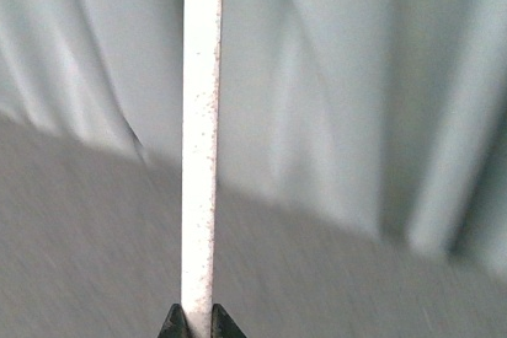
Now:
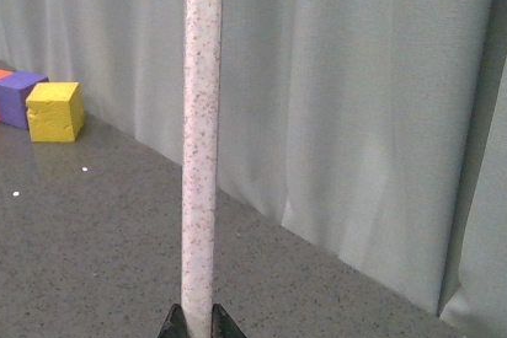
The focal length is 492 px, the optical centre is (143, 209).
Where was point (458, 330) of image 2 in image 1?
hidden
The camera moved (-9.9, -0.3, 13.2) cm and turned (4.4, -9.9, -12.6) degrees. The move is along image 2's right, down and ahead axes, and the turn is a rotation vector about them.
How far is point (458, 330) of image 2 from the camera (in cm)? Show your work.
In image 1: hidden, so can't triangulate
Depth by eye ≈ 35.9 cm
